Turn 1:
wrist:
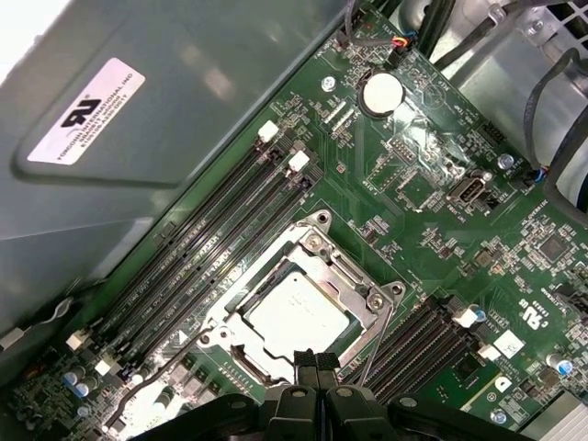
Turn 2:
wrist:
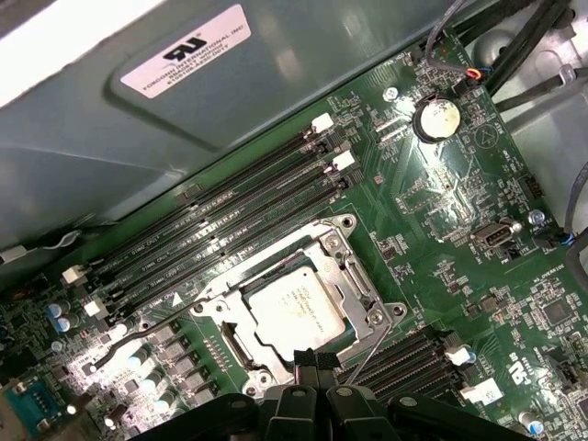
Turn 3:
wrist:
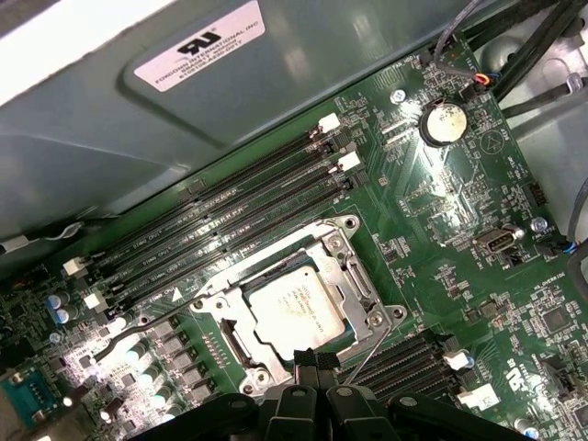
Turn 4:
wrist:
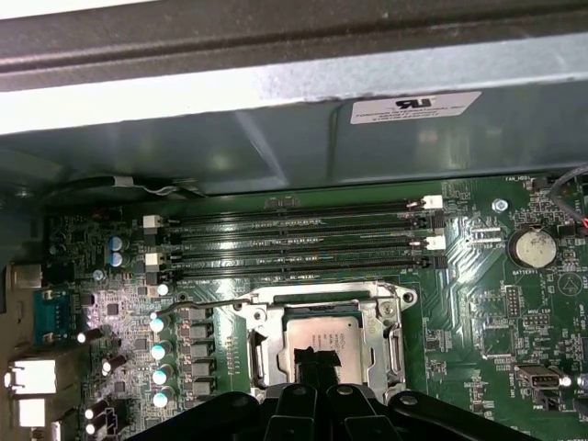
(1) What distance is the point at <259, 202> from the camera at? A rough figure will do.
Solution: 0.21 m, roughly.
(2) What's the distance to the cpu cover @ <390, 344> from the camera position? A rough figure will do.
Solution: Somewhere near 0.19 m.
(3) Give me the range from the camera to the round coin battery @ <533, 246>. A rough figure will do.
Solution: Around 0.19 m.
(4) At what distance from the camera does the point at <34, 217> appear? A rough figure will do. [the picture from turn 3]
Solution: Roughly 0.14 m from the viewpoint.
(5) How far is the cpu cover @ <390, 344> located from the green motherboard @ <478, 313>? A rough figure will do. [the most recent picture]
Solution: Approximately 0.05 m.
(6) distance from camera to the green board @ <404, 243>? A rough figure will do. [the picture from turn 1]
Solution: 0.19 m.
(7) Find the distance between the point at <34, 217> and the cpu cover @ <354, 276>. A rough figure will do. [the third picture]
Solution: 0.15 m
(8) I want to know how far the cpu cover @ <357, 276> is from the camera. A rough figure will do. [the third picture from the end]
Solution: The depth is 0.19 m.
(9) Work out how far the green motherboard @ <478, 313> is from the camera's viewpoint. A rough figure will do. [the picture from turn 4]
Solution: Estimated at 0.19 m.
